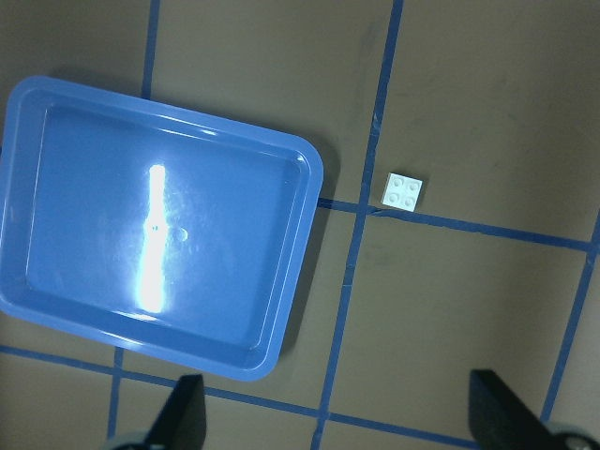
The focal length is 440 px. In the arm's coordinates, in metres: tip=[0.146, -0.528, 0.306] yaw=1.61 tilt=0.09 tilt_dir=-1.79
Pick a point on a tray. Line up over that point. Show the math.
Tray: pixel (157, 219)
Going straight down, the gripper lands at: (340, 253)
Offset right in the picture ≈ -0.200 m
Offset up in the picture ≈ 0.041 m
Picture right, in the arm's axes = (cos(yaw), sin(yaw)) = (cos(1.61), sin(1.61)) = (-0.039, 0.999)
Picture up, in the arm's axes = (-sin(yaw), cos(yaw)) = (-0.999, -0.039)
Move = offset right × picture right + offset up × picture up = -0.200 × (-0.039, 0.999) + 0.041 × (-0.999, -0.039) = (-0.033, -0.201) m
Target = tip + move = (0.146, -0.528) + (-0.033, -0.201) = (0.113, -0.729) m
Distance to move = √((-0.033)² + (-0.201)²) = 0.204 m
Lined up to begin with (within 0.02 m)? 0.204 ≥ 0.02, so no
